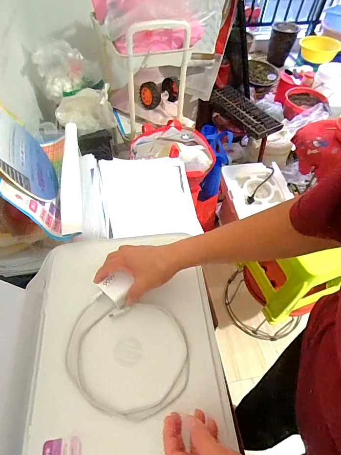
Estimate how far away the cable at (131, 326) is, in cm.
40.2
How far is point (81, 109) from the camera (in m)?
0.862
